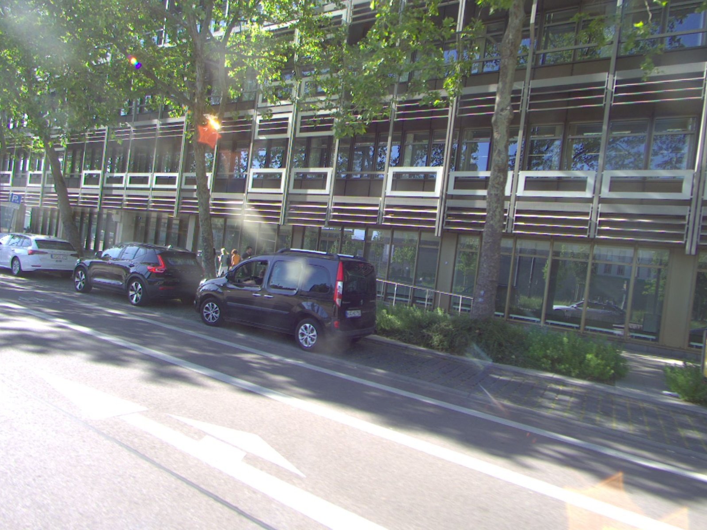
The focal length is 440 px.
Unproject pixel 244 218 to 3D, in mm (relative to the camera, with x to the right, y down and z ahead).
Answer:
(-5678, -2331, 22693)

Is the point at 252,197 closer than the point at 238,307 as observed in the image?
No

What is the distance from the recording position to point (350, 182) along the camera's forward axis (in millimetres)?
19626

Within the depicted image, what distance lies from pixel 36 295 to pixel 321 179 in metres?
12.3

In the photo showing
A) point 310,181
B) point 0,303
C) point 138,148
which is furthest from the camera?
point 138,148

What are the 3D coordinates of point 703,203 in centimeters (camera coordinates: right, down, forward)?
(1047, -176, 1324)

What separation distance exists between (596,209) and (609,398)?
8.23m

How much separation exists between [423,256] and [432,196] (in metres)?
10.0

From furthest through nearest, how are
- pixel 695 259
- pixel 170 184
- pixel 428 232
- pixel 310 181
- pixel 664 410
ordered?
pixel 170 184 → pixel 310 181 → pixel 428 232 → pixel 695 259 → pixel 664 410

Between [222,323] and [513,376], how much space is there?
20.0ft

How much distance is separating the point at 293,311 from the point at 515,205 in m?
9.91

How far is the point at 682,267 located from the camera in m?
13.6

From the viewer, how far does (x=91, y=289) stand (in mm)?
12683

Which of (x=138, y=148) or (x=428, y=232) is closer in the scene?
(x=428, y=232)

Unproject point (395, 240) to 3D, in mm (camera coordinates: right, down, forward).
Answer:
(1907, -1082, 20116)

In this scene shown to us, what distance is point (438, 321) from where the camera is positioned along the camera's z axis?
412 inches

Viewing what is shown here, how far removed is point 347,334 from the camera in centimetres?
813

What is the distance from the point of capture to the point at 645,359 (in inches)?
484

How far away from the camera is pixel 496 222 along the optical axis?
9.63 metres

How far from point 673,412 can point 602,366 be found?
1.38 meters

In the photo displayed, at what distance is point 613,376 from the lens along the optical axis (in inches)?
332

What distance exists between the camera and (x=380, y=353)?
8.79 metres

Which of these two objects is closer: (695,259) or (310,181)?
(695,259)
